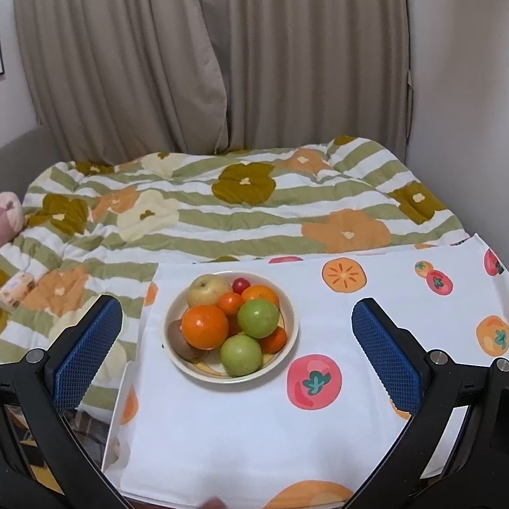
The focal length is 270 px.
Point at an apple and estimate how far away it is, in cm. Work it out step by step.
Pixel: (207, 288)
Endpoints: (187, 291), (231, 288)
Apparent size = sqrt((231 - 187)^2 + (291 - 288)^2) = 44 px
Physical size ≈ 6.4 cm
Depth = focal length * physical size / apparent size = 270 * 6.4 / 44 = 39.3 cm
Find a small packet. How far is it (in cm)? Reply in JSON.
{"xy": [9, 296], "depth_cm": 58.7}
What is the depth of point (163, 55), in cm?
108.0
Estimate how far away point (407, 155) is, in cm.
132.6
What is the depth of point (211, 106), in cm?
115.7
